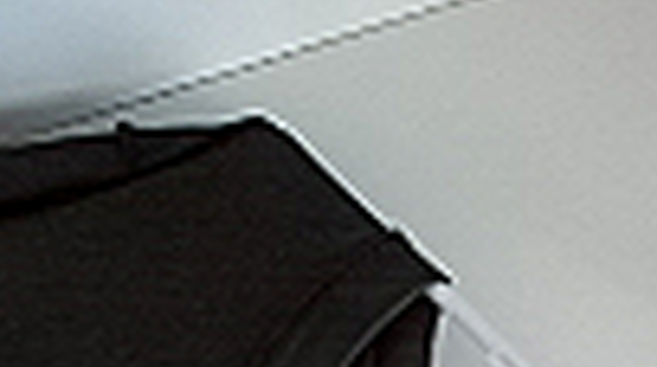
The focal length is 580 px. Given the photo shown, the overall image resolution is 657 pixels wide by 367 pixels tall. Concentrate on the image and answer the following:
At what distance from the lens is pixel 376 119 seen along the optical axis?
12.10 inches

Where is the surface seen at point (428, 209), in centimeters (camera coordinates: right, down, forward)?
(5.1, 1.3, 29.4)

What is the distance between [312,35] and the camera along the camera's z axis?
32.5 cm

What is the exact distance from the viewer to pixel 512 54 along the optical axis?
1.004ft

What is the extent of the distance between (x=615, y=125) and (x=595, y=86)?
0.075 ft

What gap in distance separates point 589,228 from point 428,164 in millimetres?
88

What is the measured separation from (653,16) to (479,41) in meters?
0.093

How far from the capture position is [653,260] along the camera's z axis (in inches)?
10.73

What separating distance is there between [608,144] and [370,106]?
12.6cm

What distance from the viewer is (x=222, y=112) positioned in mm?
320

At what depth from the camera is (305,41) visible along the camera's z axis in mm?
325

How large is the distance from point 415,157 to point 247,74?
0.102m

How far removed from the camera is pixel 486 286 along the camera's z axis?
28.2 centimetres

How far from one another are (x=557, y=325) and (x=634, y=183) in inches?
3.26

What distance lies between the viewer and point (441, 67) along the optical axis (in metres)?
0.309

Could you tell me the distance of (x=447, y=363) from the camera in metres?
0.276

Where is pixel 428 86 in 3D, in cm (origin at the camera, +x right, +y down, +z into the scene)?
(5.4, -5.1, 30.8)

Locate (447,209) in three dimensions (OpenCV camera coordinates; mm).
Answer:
(61, 13, 292)
